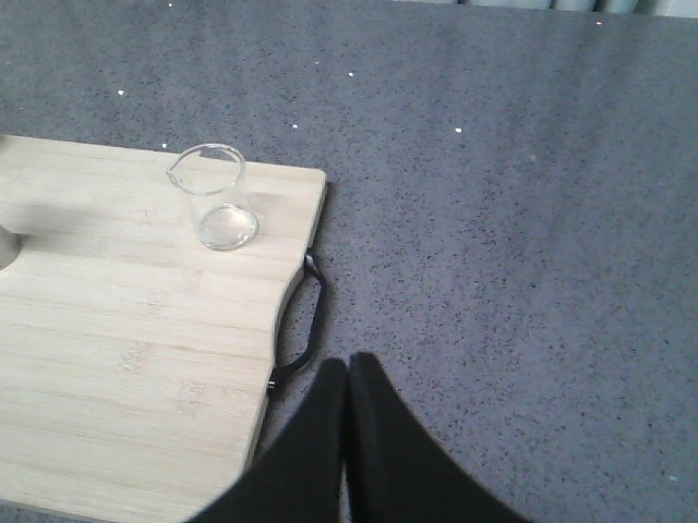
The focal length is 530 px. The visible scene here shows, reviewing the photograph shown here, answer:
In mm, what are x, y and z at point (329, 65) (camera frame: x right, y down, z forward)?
(-25, -196, 571)

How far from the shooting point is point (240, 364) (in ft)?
1.07

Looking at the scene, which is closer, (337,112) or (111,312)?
(111,312)

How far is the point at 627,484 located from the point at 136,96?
521mm

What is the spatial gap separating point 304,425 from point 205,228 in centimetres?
30.1

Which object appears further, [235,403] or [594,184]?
[594,184]

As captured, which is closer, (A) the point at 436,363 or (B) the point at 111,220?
(A) the point at 436,363

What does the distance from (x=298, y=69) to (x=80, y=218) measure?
10.86 inches

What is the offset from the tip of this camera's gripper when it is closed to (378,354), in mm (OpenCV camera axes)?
(16, 37, 233)

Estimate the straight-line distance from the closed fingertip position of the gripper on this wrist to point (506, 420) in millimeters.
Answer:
235

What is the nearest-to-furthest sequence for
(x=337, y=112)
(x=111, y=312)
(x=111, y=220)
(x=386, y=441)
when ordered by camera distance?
1. (x=386, y=441)
2. (x=111, y=312)
3. (x=111, y=220)
4. (x=337, y=112)

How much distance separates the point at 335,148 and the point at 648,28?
410 mm

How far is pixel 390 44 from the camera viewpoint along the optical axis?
0.60 metres

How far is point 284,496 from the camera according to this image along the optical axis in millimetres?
67

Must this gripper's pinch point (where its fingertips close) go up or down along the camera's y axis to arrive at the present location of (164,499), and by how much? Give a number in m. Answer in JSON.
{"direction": "down", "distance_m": 0.097}

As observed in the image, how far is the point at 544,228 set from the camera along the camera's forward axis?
42.2 centimetres

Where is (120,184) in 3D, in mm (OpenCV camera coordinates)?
(-186, -52, 429)

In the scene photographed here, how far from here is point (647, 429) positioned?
31.8 cm

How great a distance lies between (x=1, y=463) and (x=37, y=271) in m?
0.13

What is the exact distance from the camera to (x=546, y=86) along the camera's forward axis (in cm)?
54.4

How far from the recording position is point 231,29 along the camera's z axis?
61.9 centimetres

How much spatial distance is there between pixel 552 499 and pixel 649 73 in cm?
46.0

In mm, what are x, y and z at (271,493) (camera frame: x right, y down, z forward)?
(-10, 30, 67)

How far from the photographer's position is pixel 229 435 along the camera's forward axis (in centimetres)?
29.8

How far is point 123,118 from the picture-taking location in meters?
0.51

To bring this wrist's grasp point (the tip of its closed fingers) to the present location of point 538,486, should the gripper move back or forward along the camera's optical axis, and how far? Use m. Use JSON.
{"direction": "forward", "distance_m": 0.181}

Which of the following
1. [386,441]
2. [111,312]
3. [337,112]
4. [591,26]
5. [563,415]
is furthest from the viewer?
[591,26]
